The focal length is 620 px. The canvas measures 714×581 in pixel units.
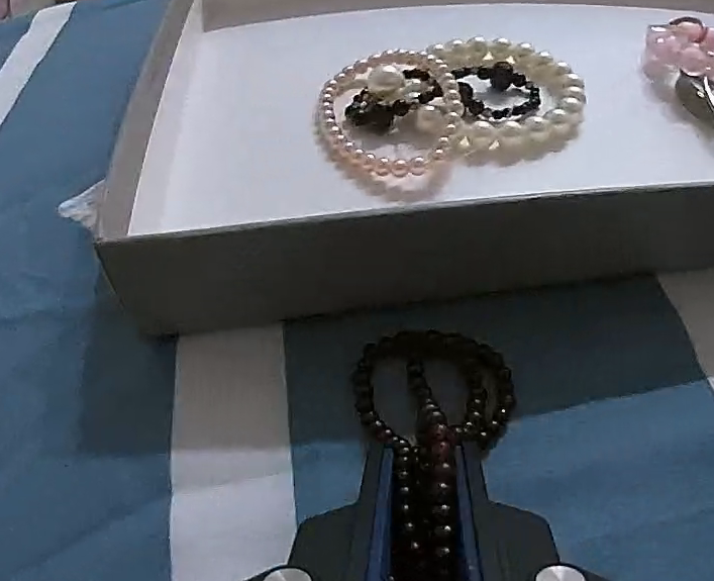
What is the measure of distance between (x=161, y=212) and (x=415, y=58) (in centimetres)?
10.4

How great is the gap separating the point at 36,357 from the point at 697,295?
0.590ft

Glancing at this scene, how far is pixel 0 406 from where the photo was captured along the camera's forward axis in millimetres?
143

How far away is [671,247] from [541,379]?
50 mm

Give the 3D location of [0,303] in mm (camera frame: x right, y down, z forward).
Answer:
(-108, 3, 166)

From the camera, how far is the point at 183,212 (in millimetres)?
183

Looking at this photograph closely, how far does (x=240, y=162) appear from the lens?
0.648 ft

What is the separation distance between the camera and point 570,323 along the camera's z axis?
0.486 feet

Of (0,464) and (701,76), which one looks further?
(701,76)

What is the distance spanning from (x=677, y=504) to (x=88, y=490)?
13.0 cm

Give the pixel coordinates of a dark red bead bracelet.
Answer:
(429,418)

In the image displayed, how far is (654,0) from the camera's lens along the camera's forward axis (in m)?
0.277

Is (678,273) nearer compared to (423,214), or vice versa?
(423,214)

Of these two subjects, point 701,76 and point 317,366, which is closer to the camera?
point 317,366

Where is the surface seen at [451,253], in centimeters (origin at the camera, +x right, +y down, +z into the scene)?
(2.1, -0.8, 13.9)

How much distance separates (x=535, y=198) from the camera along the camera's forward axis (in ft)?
0.419

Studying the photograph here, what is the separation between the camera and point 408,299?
0.495 ft

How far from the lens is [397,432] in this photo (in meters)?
0.132
